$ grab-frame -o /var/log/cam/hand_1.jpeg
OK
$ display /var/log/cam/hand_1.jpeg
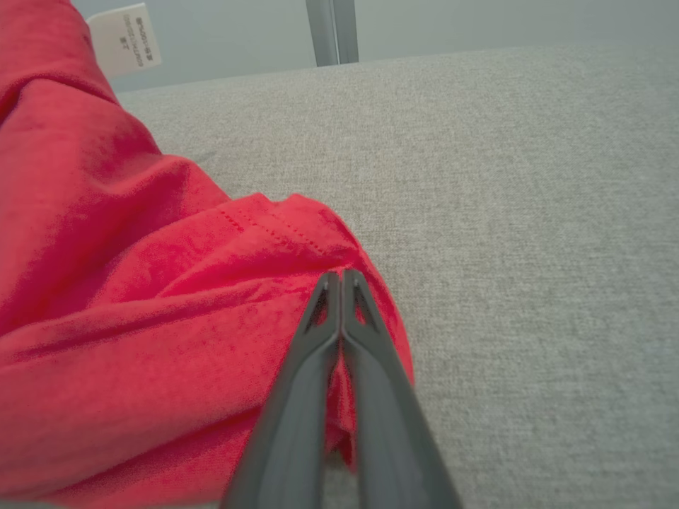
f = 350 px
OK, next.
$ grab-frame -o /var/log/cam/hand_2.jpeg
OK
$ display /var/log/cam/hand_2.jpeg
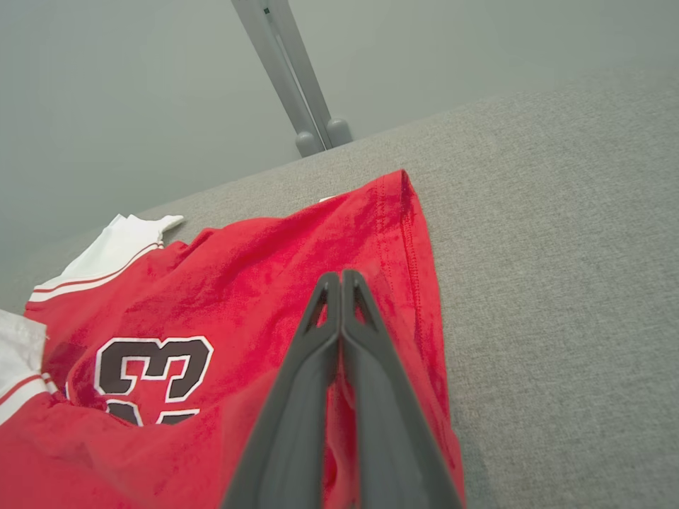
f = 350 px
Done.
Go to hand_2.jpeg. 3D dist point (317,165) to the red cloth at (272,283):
0.167 meters
